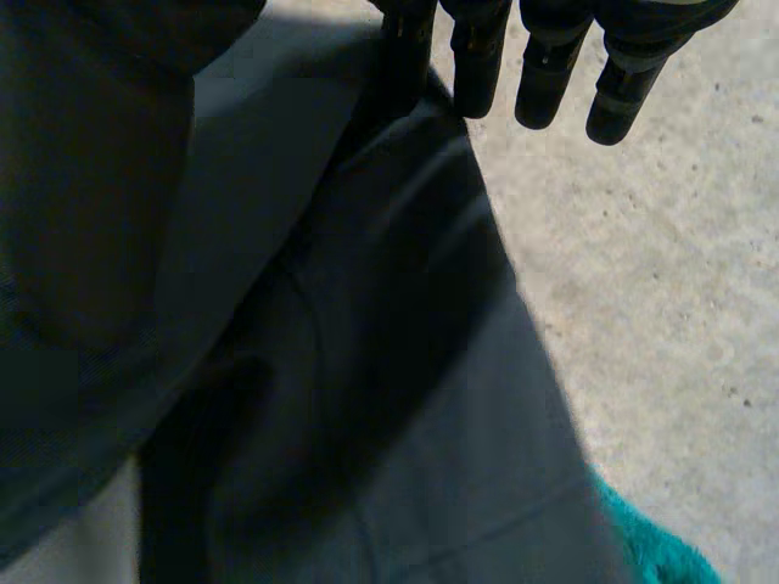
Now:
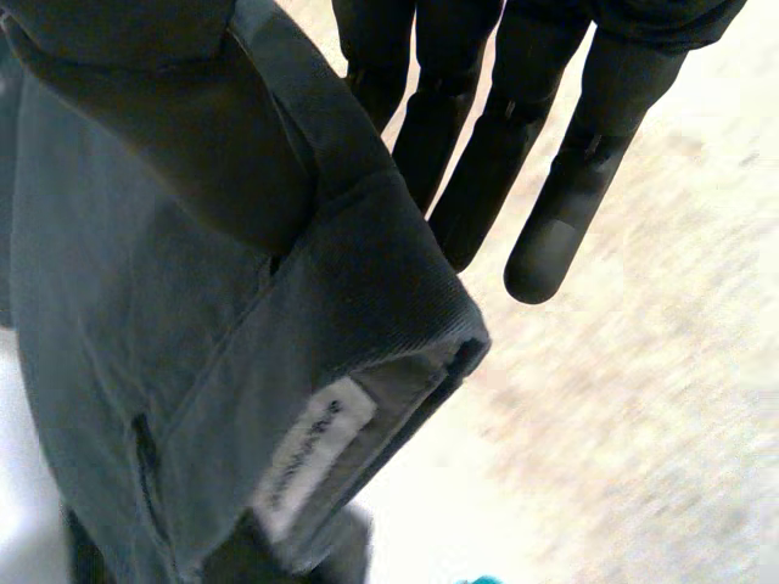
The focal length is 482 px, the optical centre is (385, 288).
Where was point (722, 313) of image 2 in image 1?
out of view
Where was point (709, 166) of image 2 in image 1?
out of view
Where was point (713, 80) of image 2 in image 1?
out of view
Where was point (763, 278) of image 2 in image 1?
out of view
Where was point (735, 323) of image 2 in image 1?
out of view
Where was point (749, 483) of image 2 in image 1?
out of view
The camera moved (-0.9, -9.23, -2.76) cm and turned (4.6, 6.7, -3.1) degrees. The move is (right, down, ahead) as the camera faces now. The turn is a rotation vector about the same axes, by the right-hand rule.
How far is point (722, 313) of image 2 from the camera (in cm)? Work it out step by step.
Same point in image 1: out of view, so can't triangulate
Depth ≈ 61.5 cm
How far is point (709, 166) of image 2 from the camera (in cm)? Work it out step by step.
Same point in image 1: out of view, so can't triangulate
Depth ≈ 60.7 cm
